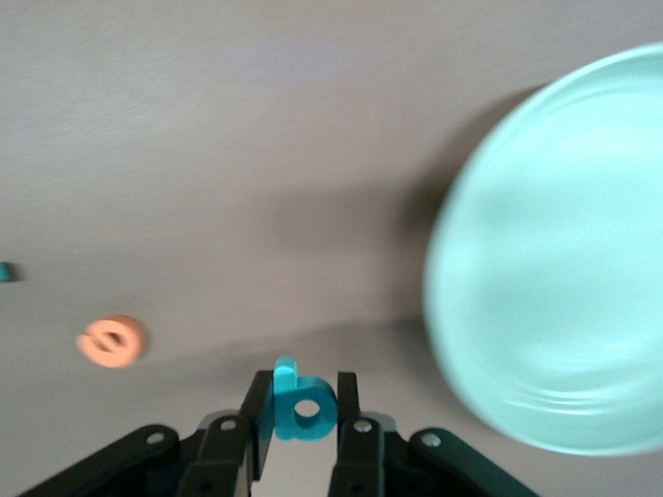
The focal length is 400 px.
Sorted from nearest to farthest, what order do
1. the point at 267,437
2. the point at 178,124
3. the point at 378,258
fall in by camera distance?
1. the point at 267,437
2. the point at 178,124
3. the point at 378,258

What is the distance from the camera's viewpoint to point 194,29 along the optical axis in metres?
0.173

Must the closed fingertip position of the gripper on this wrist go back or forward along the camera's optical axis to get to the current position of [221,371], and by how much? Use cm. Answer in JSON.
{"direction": "forward", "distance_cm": 4.8}

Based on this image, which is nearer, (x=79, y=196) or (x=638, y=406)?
(x=79, y=196)

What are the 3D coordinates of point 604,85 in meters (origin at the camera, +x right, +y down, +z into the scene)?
(0.121, -0.074, 0.178)

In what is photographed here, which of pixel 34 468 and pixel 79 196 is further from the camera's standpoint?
pixel 34 468

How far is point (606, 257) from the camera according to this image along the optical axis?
20.8 centimetres

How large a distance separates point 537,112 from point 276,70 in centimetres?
11.7

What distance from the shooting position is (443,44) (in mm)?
181

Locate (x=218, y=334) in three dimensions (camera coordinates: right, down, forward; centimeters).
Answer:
(-6.0, 4.4, 20.7)

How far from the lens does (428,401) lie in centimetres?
22.4

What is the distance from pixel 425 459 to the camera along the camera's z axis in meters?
0.103

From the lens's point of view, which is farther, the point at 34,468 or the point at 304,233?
the point at 34,468

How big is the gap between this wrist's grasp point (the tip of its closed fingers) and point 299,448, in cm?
8.3

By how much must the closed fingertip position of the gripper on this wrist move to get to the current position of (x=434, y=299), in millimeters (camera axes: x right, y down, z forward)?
(56, -37, 18)

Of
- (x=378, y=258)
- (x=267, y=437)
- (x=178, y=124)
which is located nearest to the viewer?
(x=267, y=437)

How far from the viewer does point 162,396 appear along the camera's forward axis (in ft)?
0.699

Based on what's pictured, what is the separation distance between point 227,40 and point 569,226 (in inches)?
7.34

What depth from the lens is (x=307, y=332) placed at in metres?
0.210

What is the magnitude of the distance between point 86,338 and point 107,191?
7.4 cm

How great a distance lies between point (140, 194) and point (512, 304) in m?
0.194

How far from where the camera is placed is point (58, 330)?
201 mm

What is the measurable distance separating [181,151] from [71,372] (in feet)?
0.424

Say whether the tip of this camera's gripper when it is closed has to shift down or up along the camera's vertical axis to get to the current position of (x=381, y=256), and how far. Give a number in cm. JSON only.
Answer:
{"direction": "up", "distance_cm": 5.7}

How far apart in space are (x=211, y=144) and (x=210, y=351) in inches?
4.13

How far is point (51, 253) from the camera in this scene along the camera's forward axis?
7.53 inches

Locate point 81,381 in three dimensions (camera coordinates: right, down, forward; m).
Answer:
(-0.132, 0.069, 0.208)
